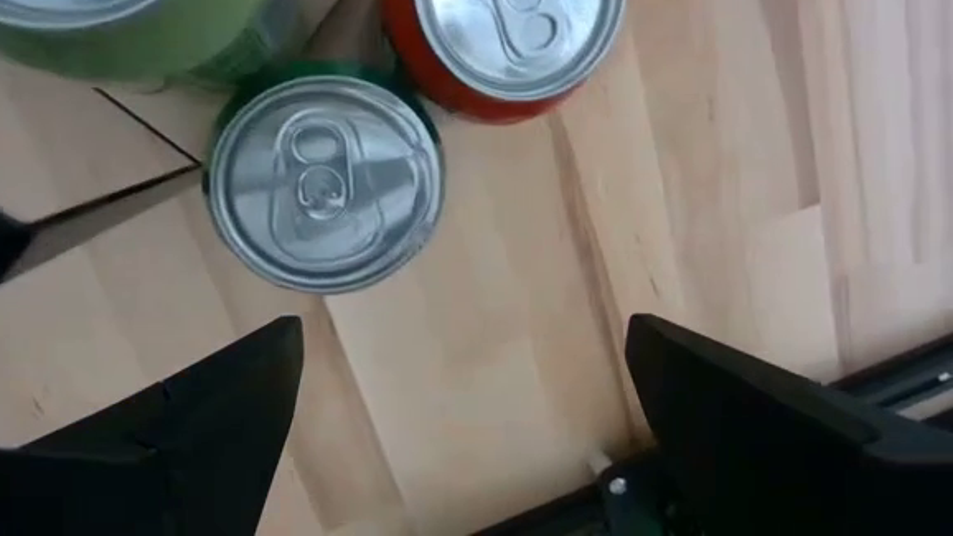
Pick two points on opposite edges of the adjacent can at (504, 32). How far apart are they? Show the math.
True size ≈ 5.8 cm
Opposite edges: (388, 32), (615, 32)
Size in the image = 615 − 388 = 227 px
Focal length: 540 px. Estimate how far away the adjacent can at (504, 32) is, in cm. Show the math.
Distance from the camera = focal length × true size / size in the image = 540 × 5.8 / 227 = 13.8 cm
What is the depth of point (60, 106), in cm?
21.9
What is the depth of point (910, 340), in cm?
33.5
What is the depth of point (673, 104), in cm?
27.2
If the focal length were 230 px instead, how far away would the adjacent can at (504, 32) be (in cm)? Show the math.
Distance from the camera = focal length × true size / size in the image = 230 × 5.8 / 227 = 5.9 cm
